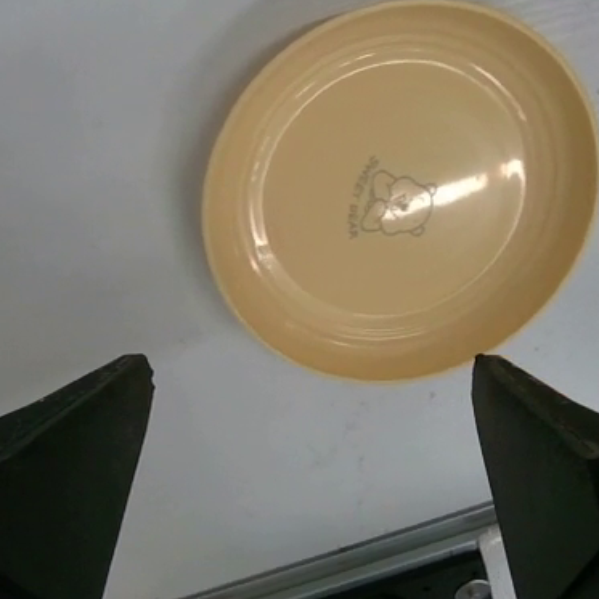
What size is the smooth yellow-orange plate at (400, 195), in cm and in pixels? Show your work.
Physical size ≈ 19.5 cm
Edges: (256, 335), (548, 43)
Apparent size = √((548 - 256)² + (335 - 43)²) = 413 px
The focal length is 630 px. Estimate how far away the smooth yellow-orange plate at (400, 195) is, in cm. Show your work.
Depth = focal length × physical size / apparent size = 630 × 19.5 / 413 = 29.7 cm
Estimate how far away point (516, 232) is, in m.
0.340
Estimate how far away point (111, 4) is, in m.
0.260
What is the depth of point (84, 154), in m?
0.289
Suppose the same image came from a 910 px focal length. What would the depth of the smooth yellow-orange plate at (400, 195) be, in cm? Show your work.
Depth = focal length × physical size / apparent size = 910 × 19.5 / 413 = 43.0 cm
